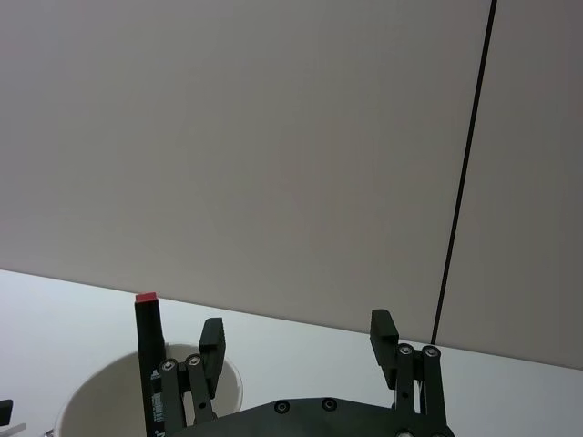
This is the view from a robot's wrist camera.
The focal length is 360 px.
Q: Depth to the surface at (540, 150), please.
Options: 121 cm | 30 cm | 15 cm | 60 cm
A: 30 cm
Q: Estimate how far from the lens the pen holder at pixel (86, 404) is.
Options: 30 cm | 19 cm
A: 19 cm
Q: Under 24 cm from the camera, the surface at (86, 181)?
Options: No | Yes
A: No
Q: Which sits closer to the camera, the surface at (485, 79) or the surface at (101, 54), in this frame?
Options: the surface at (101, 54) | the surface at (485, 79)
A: the surface at (485, 79)
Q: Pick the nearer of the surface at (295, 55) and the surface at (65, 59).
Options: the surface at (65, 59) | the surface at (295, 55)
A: the surface at (295, 55)
